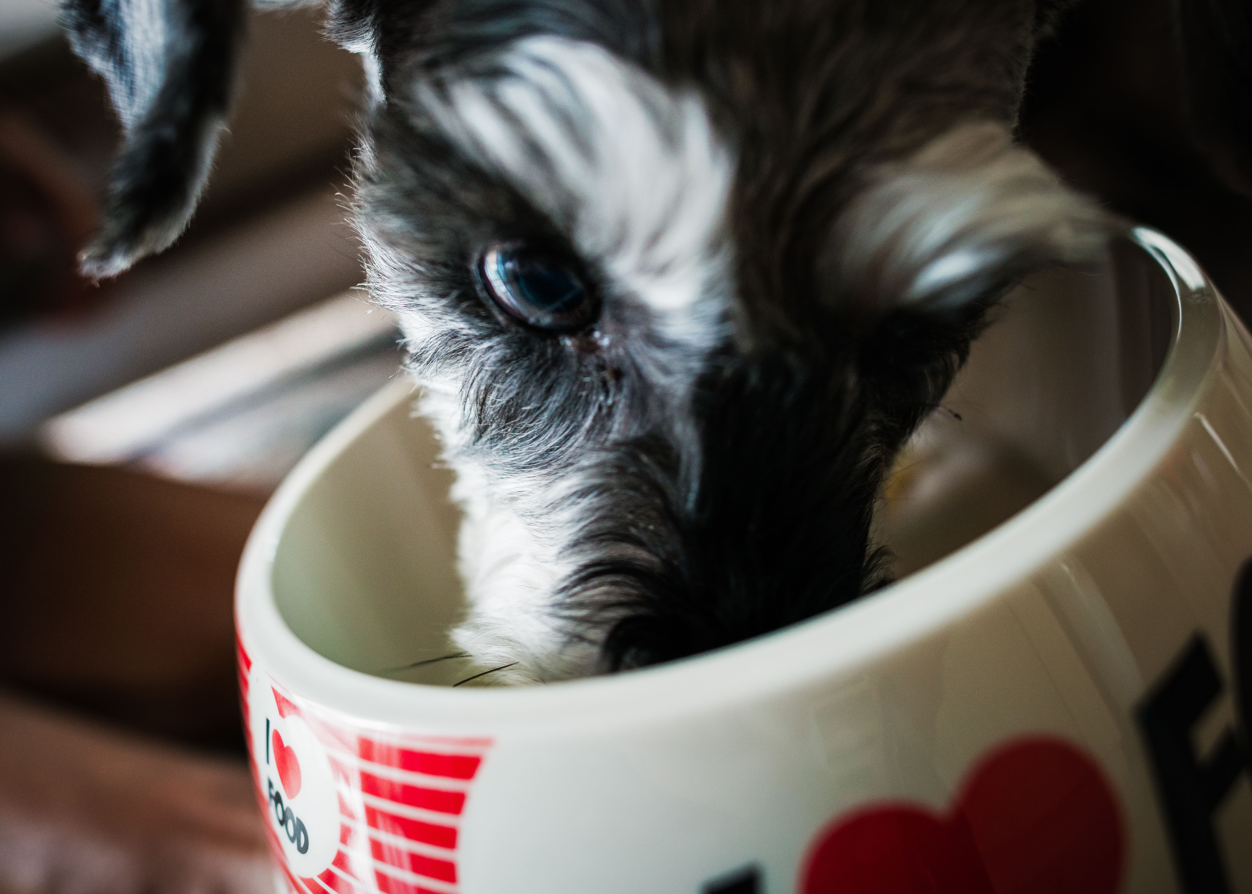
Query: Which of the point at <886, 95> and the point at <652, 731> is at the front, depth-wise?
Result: point at <652, 731>
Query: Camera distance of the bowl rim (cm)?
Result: 19.2
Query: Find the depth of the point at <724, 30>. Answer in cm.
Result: 23.9
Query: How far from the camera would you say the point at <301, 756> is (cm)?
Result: 22.0
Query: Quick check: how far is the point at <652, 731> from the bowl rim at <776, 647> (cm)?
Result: 2.0
